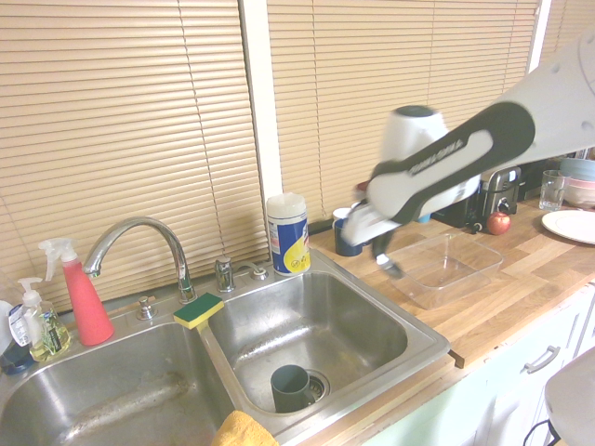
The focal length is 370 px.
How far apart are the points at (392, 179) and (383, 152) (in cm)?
12.9
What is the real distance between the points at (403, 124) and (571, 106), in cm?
25.3
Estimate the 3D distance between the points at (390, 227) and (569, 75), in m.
0.425
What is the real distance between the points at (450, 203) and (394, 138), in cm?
13.9
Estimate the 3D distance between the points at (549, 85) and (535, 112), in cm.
2.9
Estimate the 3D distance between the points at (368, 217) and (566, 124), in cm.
35.9
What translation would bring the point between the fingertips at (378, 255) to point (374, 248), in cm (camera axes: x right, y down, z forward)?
-1.4, -1.8, -1.6
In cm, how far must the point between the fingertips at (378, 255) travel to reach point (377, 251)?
3.0
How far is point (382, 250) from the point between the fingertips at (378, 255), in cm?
3.2
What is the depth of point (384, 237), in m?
0.782
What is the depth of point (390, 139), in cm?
62.6
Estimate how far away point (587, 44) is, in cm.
37.5
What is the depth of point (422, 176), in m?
0.498
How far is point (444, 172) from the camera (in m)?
0.472
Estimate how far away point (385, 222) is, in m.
0.736
